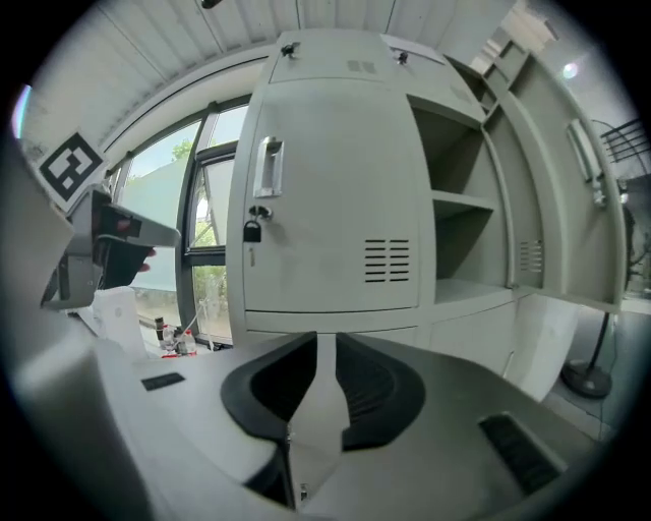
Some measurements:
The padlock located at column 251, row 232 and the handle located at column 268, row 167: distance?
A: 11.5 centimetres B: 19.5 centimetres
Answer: A
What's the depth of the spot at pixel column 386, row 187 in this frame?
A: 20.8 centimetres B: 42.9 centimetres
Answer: A
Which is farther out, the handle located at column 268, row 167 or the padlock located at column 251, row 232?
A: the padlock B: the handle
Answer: B
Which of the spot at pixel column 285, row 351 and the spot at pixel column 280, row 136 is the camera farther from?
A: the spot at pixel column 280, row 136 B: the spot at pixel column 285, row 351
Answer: A
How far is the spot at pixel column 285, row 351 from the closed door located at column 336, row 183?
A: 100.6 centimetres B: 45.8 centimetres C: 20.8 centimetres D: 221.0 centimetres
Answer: C
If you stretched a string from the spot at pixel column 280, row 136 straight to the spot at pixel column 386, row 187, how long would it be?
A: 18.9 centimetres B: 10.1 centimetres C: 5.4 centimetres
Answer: A
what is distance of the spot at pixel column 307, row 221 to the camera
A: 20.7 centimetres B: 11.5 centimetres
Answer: A
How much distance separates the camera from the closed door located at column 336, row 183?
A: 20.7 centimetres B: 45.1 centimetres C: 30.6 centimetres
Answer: A
